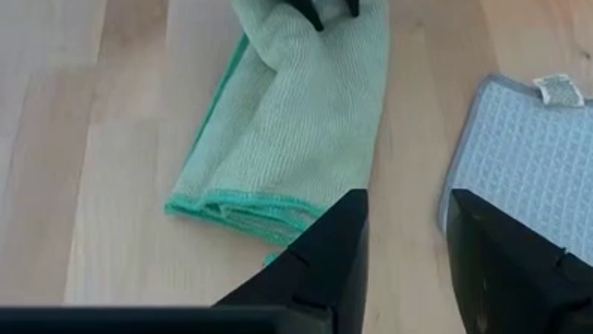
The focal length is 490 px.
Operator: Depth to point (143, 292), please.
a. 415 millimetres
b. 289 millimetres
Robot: b
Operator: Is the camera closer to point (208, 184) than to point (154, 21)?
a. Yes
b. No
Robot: a
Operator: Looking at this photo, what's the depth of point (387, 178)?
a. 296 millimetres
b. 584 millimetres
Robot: a
